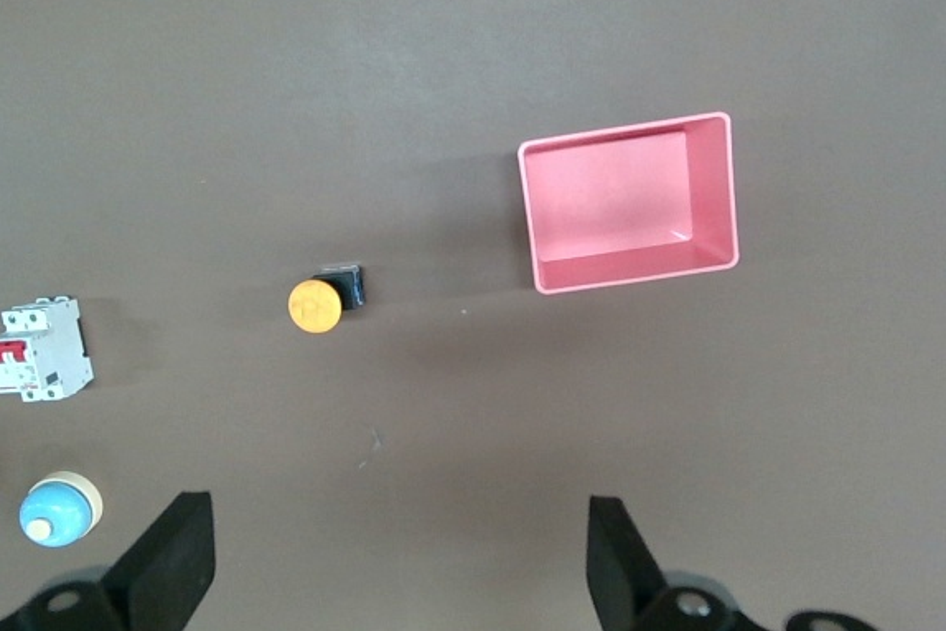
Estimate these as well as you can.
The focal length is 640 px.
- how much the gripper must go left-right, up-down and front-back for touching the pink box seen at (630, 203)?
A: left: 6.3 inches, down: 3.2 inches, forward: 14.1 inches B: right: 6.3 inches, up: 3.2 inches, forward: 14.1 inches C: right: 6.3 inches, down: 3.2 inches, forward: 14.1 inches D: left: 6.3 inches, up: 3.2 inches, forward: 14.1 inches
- B
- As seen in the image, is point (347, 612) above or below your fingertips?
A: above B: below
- B
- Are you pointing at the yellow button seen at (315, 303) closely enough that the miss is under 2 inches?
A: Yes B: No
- B
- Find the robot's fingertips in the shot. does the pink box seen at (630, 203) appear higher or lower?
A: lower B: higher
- B
